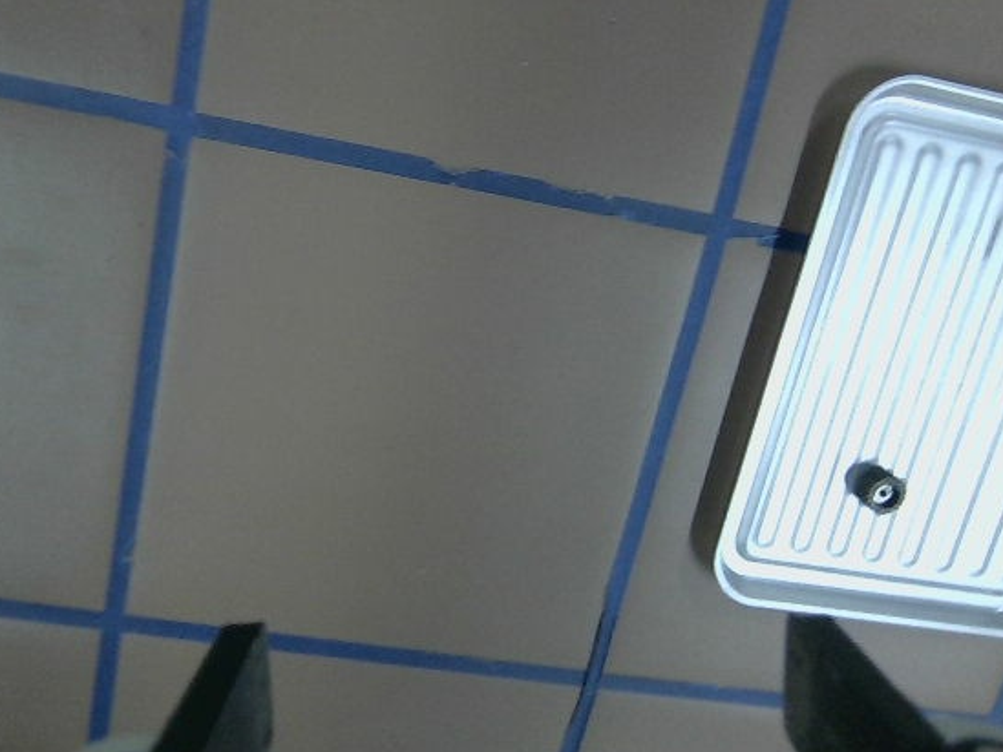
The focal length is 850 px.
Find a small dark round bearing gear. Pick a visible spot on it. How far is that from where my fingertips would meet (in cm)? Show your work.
Where the fingertips would meet: at (521, 637), depth ~ 16.0 cm
Small dark round bearing gear: at (874, 482), depth ~ 41.6 cm
Ahead = object depth - fingertip depth = 41.6 - 16.0 = 25.6 cm
Right of the fingertips ~ 19.2 cm
Down from the fingertips ~ 1.6 cm
Total distance = sqrt(ahead**2 + right**2 + down**2) = sqrt(25.6**2 + 19.2**2 + 1.6**2) = 32.0 cm
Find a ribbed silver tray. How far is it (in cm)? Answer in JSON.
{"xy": [932, 334], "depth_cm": 40.9}
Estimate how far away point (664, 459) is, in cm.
41.5
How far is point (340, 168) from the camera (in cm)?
36.5
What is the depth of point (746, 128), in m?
0.376
